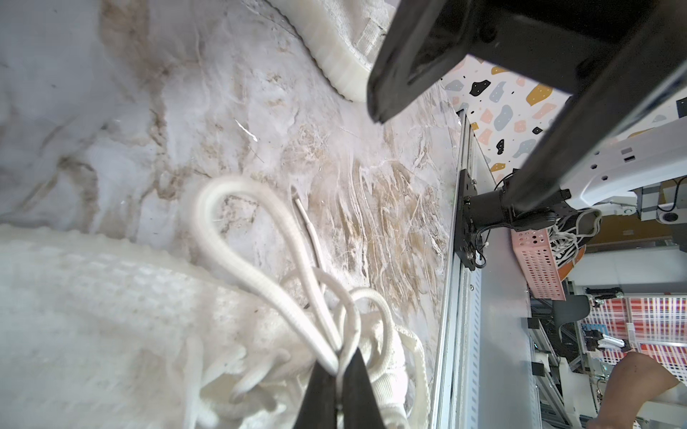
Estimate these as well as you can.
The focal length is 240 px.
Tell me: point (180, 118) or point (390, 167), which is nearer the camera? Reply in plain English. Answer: Point (180, 118), by the look of it.
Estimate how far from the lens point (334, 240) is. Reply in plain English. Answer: I'd estimate 20.6 cm.
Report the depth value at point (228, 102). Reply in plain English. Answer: Around 16.1 cm.
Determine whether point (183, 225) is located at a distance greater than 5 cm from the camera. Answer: yes
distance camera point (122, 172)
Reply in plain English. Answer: Approximately 11.5 cm.
